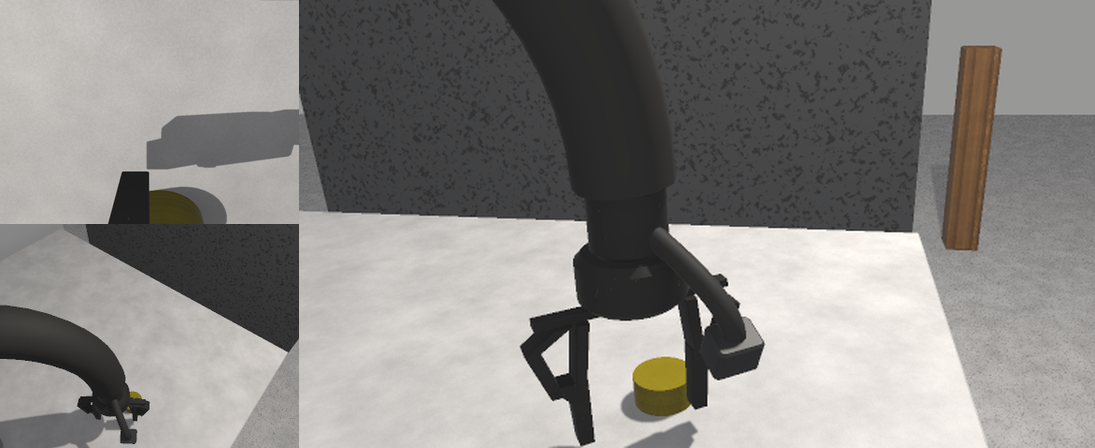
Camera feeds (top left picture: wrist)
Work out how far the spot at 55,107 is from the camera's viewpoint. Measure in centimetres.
8.8 centimetres.
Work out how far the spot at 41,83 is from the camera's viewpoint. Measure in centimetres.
8.4 centimetres.
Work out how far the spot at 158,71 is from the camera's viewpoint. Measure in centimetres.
8.3 centimetres.
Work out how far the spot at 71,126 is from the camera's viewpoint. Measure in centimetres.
9.1 centimetres.
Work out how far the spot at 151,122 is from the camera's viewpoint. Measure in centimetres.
9.1 centimetres.
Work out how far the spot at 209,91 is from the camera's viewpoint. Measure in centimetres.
8.6 centimetres.
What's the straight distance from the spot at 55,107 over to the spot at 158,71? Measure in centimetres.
4.3 centimetres.
